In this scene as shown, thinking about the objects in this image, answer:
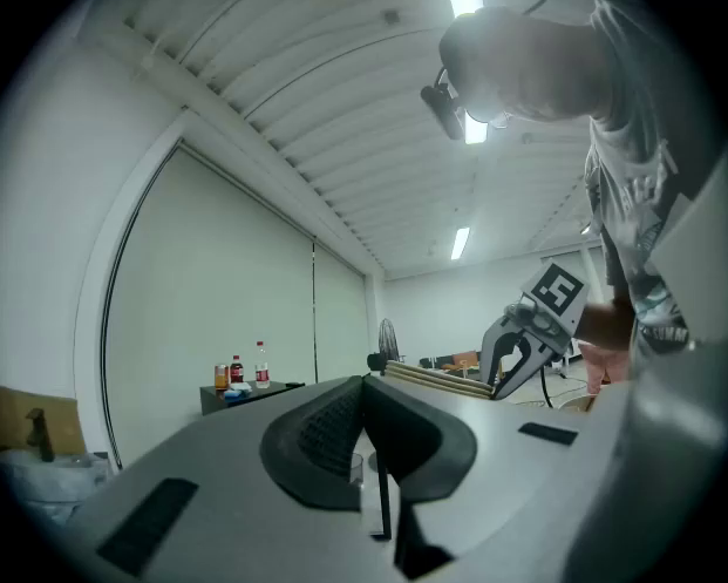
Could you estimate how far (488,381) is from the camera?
186 mm

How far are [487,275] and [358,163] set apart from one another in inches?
150.36

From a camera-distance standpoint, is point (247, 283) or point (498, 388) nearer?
point (498, 388)

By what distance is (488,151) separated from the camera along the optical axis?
4.168 ft

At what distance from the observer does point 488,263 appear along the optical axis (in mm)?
3788

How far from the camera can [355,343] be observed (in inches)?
112.47

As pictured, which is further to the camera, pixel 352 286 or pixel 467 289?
pixel 467 289

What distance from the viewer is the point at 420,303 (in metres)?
4.038

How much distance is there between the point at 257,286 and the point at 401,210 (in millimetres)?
2051

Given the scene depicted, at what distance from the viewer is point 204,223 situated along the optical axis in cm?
96.2

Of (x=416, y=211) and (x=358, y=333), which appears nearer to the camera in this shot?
(x=416, y=211)

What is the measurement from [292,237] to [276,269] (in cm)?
48.7

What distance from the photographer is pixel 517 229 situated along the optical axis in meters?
2.655

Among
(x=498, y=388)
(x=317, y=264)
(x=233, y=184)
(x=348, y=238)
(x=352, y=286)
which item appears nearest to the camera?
(x=498, y=388)

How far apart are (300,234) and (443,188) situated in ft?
6.125

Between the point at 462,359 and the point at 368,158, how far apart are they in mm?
3985

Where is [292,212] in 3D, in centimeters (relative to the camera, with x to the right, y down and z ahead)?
(-79.3, -87.1, 178.6)

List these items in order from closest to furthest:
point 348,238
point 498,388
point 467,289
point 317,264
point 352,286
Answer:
point 498,388 → point 317,264 → point 348,238 → point 352,286 → point 467,289

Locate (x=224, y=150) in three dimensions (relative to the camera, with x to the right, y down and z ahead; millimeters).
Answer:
(-1096, -1102, 942)

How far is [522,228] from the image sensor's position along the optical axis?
2618 millimetres

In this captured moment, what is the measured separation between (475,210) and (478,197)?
0.274 metres

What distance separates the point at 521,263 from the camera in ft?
11.552

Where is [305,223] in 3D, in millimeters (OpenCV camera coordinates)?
(-707, -821, 1995)
